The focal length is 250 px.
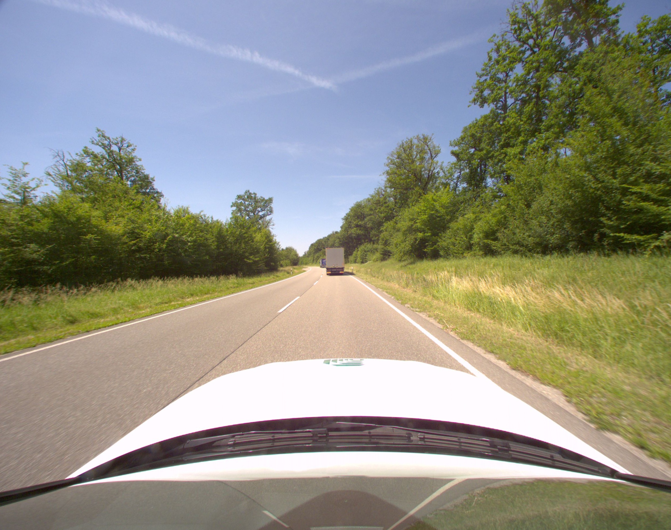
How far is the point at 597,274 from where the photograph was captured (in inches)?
278

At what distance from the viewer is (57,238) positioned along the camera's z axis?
12975mm

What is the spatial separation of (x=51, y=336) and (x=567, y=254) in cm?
1646

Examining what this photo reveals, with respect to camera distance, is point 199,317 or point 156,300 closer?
point 199,317

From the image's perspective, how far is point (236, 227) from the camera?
34358mm

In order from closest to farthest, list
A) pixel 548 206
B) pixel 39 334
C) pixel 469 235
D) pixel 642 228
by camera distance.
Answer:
pixel 39 334 < pixel 642 228 < pixel 548 206 < pixel 469 235

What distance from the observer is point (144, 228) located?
18.3 metres

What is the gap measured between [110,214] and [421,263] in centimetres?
2501

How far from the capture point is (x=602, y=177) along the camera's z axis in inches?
316

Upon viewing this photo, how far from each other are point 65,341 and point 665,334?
11148 mm

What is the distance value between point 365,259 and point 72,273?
56.2 m

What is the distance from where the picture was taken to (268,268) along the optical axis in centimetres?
4842

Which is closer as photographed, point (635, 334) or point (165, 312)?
point (635, 334)

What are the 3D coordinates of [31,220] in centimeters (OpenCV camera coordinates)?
(-1565, -213, 1272)

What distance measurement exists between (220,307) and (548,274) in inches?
465

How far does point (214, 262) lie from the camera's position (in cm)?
2900

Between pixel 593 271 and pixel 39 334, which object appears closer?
pixel 39 334

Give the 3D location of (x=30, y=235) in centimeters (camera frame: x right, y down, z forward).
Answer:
(-1558, -141, 1264)

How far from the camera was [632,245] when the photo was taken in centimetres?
827

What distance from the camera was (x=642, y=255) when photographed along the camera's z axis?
22.0 feet

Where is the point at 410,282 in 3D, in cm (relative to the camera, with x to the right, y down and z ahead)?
(458, 120, 1625)

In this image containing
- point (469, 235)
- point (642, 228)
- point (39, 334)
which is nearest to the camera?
point (39, 334)

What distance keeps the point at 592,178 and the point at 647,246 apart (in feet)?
8.77
